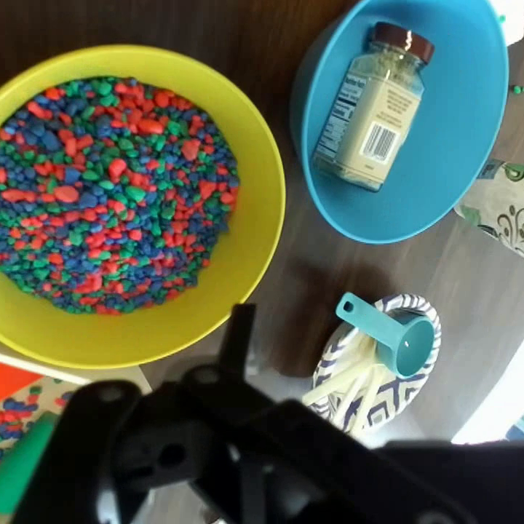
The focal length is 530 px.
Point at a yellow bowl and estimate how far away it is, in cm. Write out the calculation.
Position in the image: (78, 340)
Endpoints: (109, 46), (109, 367)
Size in pixels = 367 − 46 = 321 px
Actual size ≈ 17.2 cm
Depth = focal length × actual size / size in pixels = 530 × 17.2 / 321 = 28.4 cm
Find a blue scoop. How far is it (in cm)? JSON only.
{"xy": [404, 332], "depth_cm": 47.9}
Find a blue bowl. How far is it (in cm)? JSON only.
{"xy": [378, 217], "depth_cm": 39.7}
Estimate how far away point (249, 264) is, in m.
0.336
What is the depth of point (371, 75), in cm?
35.3
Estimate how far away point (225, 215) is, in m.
0.338
